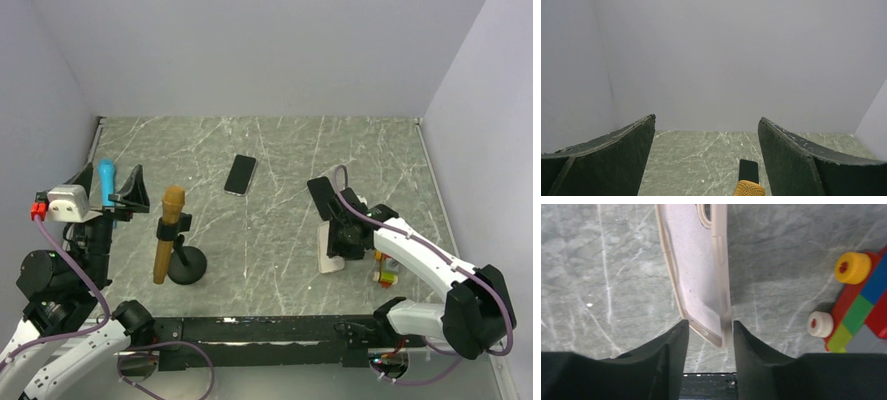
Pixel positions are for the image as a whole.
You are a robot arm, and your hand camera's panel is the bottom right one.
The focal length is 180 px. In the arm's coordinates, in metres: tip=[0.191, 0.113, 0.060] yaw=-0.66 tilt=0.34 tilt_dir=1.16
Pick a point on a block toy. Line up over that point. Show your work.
Block toy: pixel (863, 297)
Spot straight below the gripper: (711, 318)
Gap right in the image ≈ 0.128 m
Gap up in the image ≈ 0.020 m
Image right, in the arm's axes = (cos(yaw), sin(yaw)) = (cos(-0.66), sin(-0.66)) = (0.790, -0.613)
Image up, in the arm's axes = (-sin(yaw), cos(yaw)) = (0.613, 0.790)
Move = gap right × image right + gap up × image up = 0.128 × (0.790, -0.613) + 0.020 × (0.613, 0.790) = (0.113, -0.063) m
Goal = tip + move = (0.191, 0.113) + (0.113, -0.063) = (0.304, 0.050) m
Distance to move = √(0.113² + (-0.063)²) = 0.129 m
Lined up to begin with (within 0.02 m)? 0.129 ≥ 0.02, so no
